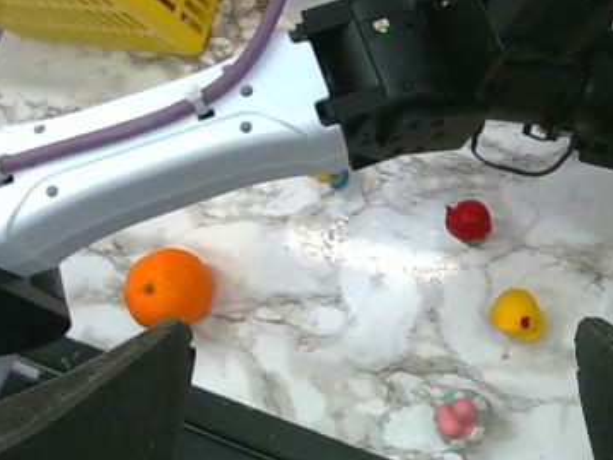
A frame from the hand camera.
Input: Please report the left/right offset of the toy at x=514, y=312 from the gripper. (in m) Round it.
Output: right: 0.09m
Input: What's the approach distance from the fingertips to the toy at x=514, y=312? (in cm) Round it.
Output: 20cm
